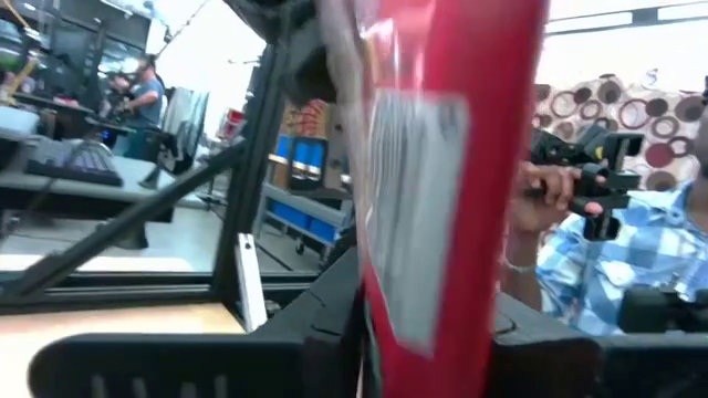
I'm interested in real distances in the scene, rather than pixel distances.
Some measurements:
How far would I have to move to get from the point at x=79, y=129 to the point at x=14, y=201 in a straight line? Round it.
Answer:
271 centimetres
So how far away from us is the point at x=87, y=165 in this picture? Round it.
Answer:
75 centimetres
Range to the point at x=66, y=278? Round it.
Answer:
42 centimetres
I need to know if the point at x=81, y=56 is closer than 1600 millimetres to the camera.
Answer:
no
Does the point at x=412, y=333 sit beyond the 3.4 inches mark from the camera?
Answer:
no
